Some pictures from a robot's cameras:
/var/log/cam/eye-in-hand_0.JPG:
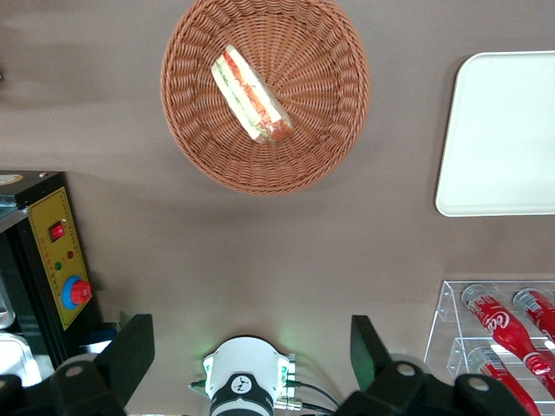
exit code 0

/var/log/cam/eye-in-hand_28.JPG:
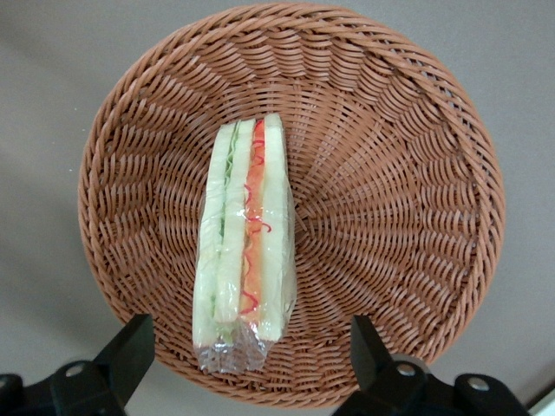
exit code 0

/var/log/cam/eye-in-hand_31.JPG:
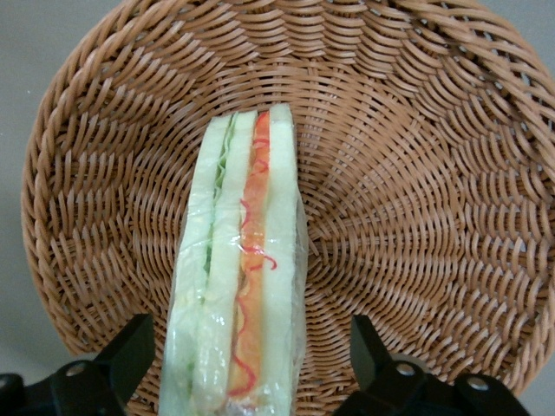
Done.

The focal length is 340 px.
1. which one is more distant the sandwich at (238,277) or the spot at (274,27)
the spot at (274,27)
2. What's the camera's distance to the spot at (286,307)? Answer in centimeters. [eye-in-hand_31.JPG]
approx. 13.1 cm
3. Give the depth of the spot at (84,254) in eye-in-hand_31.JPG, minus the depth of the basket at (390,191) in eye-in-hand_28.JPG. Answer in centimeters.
-4.7 cm
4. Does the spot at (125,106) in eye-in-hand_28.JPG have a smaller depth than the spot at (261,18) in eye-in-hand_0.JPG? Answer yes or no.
yes
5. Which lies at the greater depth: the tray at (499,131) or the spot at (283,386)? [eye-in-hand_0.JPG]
the spot at (283,386)
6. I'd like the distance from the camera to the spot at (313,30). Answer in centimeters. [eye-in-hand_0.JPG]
approx. 47.6 cm
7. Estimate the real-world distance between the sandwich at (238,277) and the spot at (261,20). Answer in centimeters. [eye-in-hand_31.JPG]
approx. 12.2 cm
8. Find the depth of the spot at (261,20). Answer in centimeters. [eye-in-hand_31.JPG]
approx. 16.1 cm
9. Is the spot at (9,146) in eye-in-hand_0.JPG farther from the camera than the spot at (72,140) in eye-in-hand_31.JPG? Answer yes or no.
yes
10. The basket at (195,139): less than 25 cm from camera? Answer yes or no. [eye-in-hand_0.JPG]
no
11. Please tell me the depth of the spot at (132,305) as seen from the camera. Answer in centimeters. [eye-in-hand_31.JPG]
approx. 23.3 cm
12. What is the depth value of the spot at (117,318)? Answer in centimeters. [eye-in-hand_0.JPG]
approx. 70.5 cm
